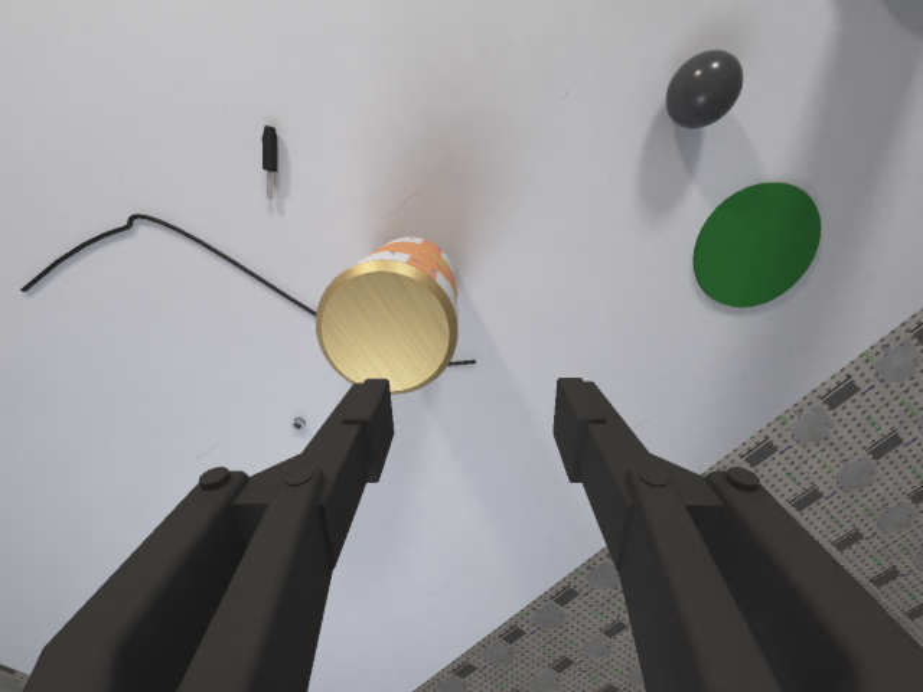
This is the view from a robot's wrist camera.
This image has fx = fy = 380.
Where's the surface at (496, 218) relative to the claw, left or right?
right
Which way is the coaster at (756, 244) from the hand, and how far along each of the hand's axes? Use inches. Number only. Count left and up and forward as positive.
[-8.2, 0.9, 7.8]
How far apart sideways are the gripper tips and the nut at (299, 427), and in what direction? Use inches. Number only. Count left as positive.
5.8
